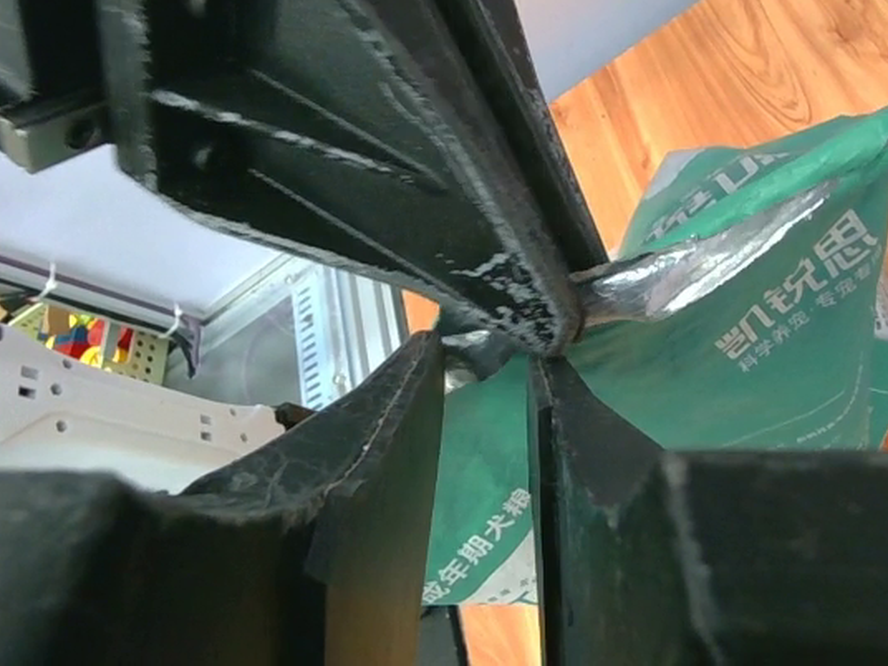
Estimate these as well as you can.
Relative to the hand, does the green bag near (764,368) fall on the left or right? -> Right
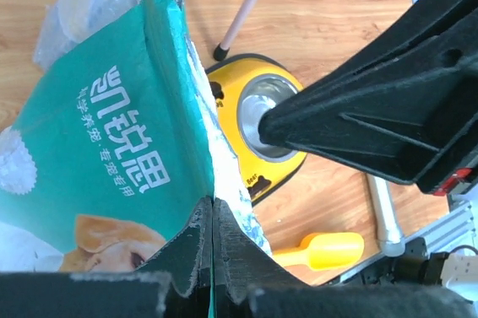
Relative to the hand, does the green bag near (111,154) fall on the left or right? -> Left
